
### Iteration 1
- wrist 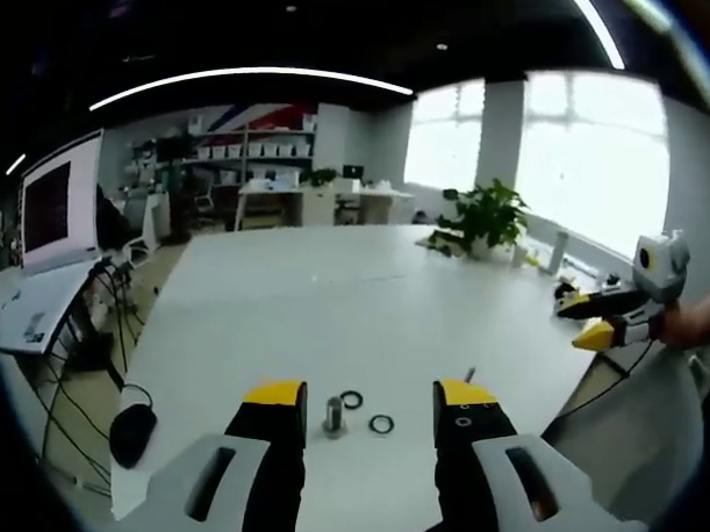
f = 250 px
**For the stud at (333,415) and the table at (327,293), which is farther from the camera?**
table


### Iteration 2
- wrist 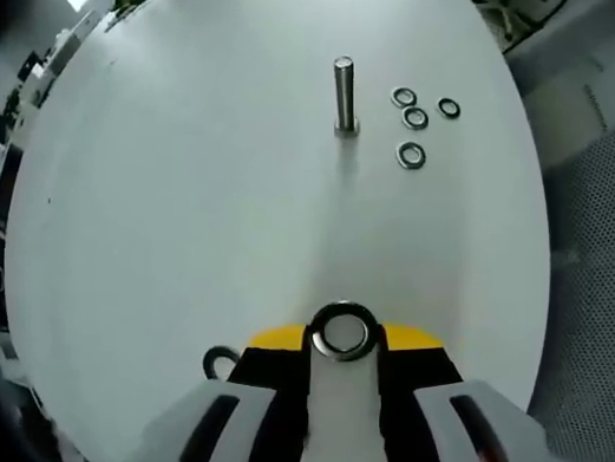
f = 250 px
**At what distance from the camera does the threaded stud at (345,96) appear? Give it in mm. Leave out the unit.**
122


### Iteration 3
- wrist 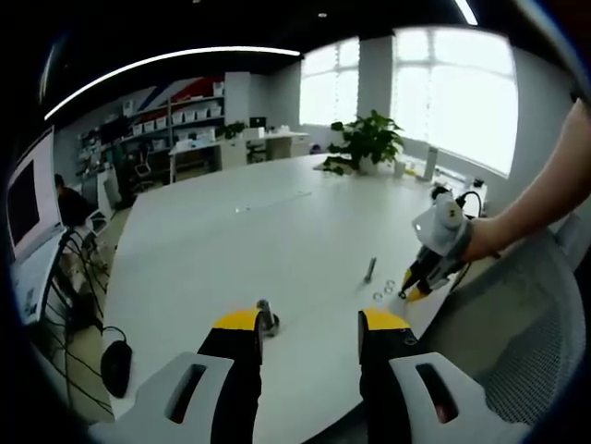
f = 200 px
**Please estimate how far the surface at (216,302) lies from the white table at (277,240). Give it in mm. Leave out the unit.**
221

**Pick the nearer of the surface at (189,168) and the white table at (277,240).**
white table at (277,240)


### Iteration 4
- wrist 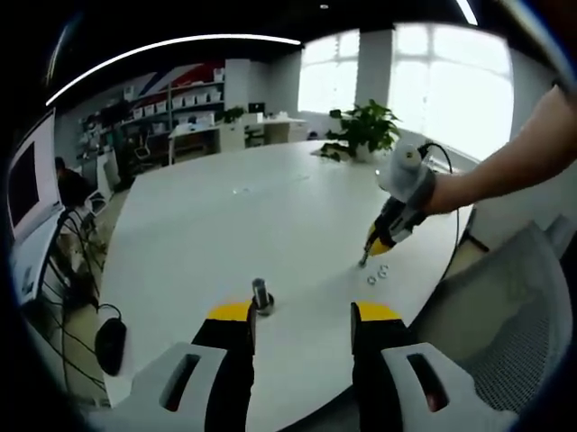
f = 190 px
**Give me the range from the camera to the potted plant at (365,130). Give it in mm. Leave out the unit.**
867

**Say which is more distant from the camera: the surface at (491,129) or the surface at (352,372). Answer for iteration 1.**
surface at (491,129)

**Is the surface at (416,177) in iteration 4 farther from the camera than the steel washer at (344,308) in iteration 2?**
Yes.


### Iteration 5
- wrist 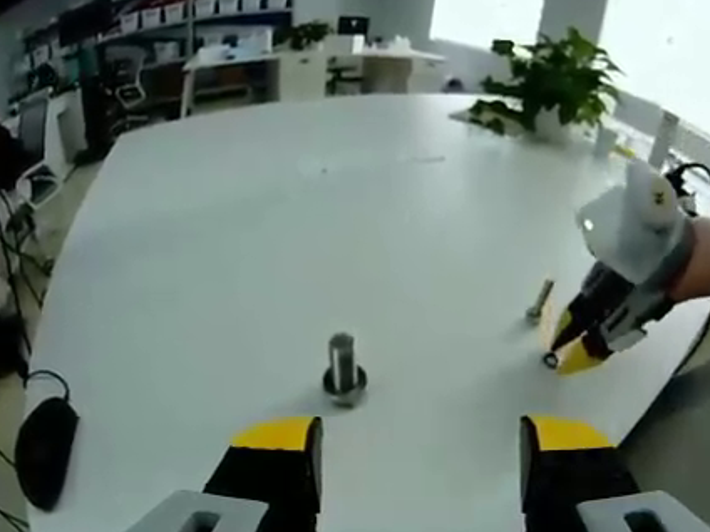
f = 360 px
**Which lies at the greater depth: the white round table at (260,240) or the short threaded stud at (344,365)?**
white round table

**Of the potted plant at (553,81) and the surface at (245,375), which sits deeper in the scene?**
potted plant at (553,81)


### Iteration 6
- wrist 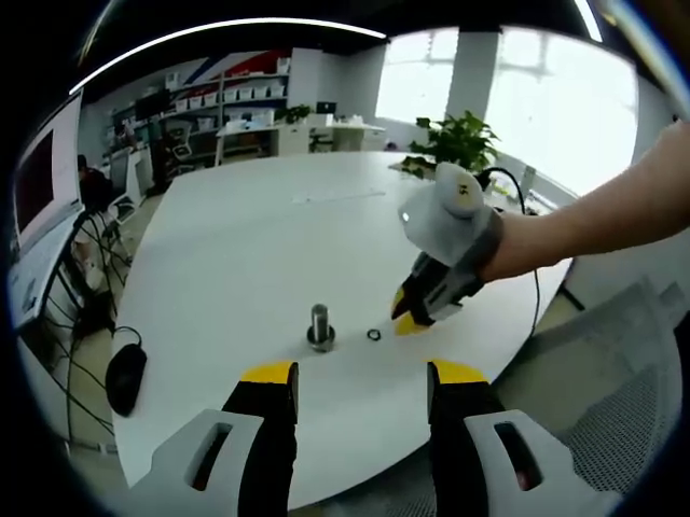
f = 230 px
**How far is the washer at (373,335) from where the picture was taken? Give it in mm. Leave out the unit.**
303

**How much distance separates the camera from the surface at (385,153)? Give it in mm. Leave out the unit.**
1305

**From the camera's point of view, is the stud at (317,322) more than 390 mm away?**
No.

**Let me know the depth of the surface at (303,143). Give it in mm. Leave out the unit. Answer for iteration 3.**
3320

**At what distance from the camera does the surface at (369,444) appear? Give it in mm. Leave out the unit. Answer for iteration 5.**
251

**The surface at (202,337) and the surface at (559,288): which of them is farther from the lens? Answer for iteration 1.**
surface at (559,288)

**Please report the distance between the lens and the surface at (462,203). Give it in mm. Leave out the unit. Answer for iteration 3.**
215

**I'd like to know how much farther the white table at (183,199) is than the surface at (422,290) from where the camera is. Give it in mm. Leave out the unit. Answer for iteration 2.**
39

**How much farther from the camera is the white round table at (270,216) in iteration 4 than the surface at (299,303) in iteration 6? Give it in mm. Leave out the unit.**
170

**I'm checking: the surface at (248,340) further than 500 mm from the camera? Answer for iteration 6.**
No.

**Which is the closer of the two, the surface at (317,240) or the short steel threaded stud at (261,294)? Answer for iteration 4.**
short steel threaded stud at (261,294)

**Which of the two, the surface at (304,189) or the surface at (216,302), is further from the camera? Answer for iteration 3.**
surface at (304,189)

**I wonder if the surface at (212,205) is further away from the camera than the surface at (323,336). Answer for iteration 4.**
Yes.

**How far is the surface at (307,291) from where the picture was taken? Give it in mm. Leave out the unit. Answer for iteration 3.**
351

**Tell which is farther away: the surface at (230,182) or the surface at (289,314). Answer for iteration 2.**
surface at (230,182)

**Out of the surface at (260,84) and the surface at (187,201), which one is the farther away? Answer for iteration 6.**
surface at (260,84)

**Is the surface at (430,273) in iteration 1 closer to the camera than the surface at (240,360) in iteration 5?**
No.

